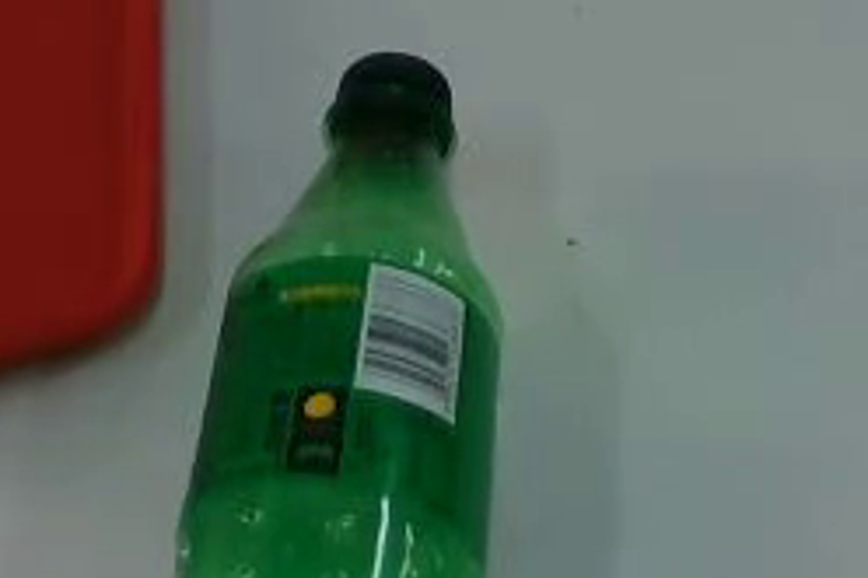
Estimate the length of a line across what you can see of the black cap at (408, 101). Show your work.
True span ≈ 2.8 cm
Edge pixels: (337, 92), (448, 106)
Apparent span = √((448 - 337)² + (106 - 92)²) = 112 px
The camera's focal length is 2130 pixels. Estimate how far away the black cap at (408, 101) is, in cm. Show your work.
Depth = focal length · true span / apparent span = 2130 · 2.8 / 112 = 53.2 cm
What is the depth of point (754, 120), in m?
0.556
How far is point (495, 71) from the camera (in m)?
0.571
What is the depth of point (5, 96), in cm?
56.9
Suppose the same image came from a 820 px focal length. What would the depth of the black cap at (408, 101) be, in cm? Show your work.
Depth = focal length · true span / apparent span = 820 · 2.8 / 112 = 20.5 cm
